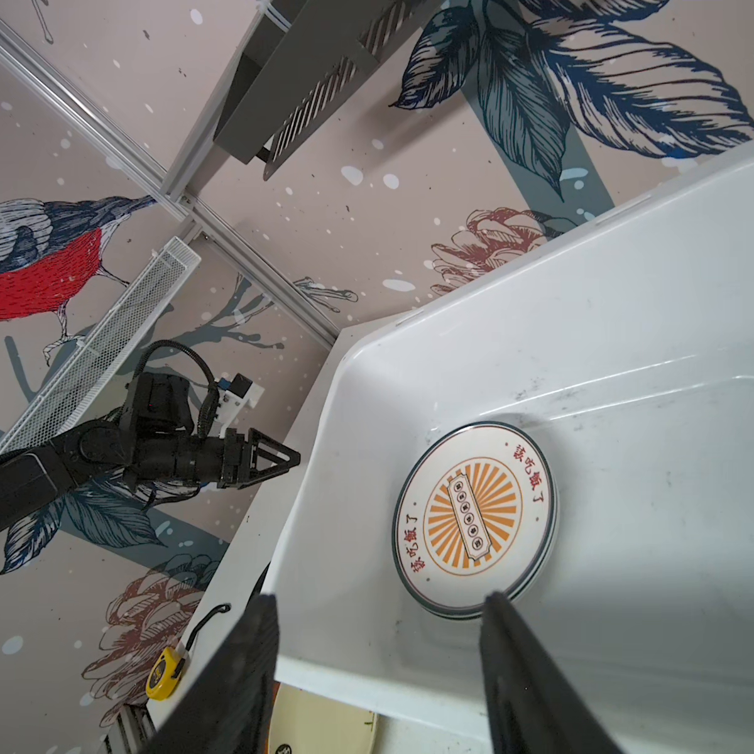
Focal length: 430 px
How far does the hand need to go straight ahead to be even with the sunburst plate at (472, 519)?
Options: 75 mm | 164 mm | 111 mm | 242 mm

242 mm

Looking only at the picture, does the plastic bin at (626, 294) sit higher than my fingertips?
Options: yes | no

yes

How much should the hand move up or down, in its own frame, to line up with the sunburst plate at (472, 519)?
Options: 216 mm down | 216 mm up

216 mm down

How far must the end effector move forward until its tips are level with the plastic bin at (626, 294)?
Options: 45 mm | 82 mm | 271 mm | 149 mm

271 mm

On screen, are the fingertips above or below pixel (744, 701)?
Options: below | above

above

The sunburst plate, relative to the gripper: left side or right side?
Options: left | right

right

